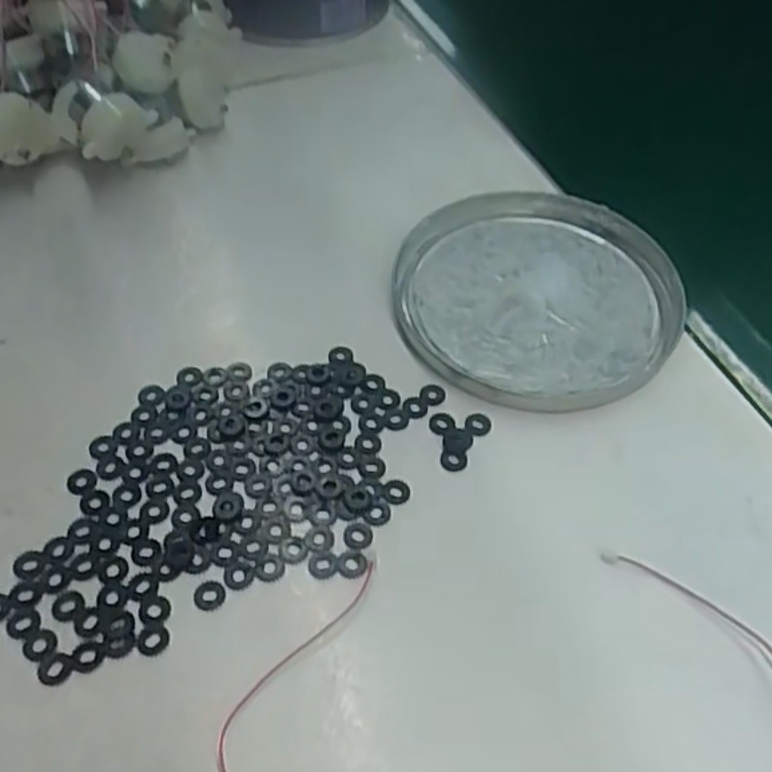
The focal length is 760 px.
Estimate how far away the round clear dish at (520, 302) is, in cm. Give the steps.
Opposite edges: (391, 300), (686, 300)
Physical size: about 13.8 cm
Apparent size = 686 - 391 = 295 px
Distance = focal length * physical size / apparent size = 760 * 13.8 / 295 = 35.6 cm
